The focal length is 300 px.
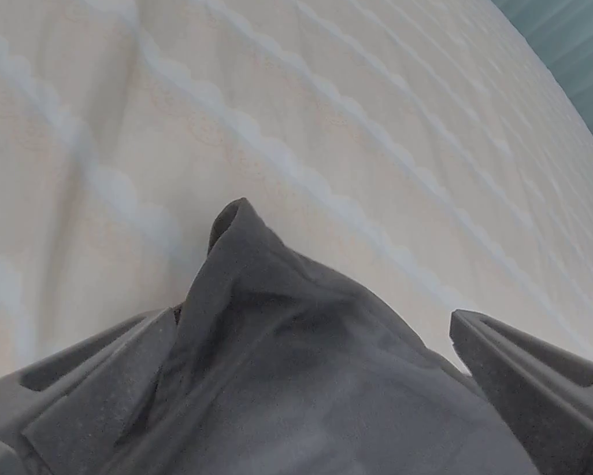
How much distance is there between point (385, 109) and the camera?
231 millimetres

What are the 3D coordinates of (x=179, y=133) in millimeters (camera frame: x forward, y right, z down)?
(152, -65, -55)

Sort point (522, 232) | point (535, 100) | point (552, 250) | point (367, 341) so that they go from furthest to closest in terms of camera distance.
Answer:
point (535, 100)
point (552, 250)
point (522, 232)
point (367, 341)

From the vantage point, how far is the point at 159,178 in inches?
5.65

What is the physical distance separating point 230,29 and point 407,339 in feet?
0.79

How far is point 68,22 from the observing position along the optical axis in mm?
128

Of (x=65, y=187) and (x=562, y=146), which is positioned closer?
(x=65, y=187)

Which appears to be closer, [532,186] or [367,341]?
[367,341]

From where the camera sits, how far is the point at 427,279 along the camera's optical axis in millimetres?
210

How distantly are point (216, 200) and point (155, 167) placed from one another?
0.04 metres

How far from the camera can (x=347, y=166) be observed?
0.20 metres

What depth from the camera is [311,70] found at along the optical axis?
20.5 cm

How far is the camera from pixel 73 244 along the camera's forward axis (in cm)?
12.0

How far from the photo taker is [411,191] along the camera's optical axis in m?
0.22

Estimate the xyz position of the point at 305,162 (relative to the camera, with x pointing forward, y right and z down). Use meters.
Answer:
(0.184, 0.005, -0.046)

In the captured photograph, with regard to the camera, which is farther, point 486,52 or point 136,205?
point 486,52

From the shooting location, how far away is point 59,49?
4.92 inches

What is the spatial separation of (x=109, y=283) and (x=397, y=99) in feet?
0.84

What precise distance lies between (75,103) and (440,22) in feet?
1.58

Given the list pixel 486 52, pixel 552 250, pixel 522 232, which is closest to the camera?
pixel 522 232

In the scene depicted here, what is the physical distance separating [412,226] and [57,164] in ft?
0.73

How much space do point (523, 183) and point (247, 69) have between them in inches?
14.52

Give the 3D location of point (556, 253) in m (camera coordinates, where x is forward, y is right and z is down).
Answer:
(0.334, 0.353, 0.040)
